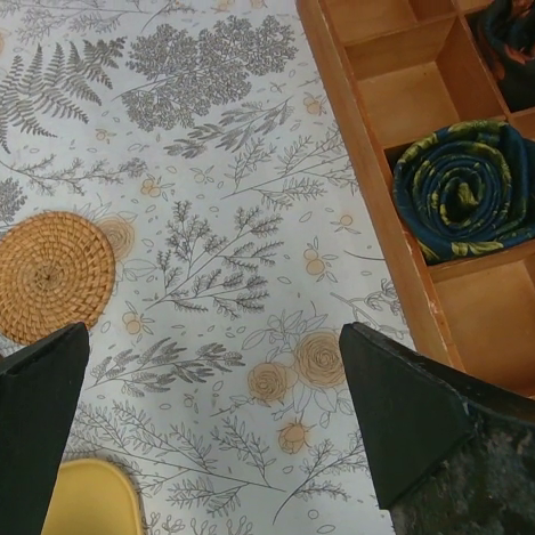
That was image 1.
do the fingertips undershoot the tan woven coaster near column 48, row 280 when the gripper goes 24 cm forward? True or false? false
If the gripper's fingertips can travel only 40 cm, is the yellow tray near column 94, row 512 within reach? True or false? true
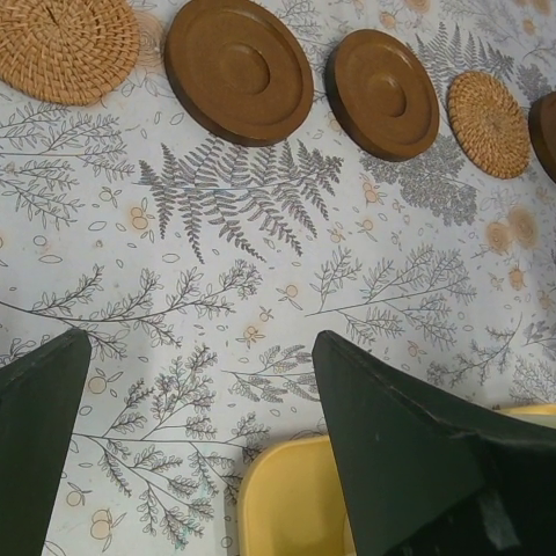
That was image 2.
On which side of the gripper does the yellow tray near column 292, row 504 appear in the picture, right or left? right
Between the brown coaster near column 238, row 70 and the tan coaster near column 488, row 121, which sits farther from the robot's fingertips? tan coaster
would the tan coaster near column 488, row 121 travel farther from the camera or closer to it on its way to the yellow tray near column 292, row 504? closer
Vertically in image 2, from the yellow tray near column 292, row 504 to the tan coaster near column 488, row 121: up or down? up
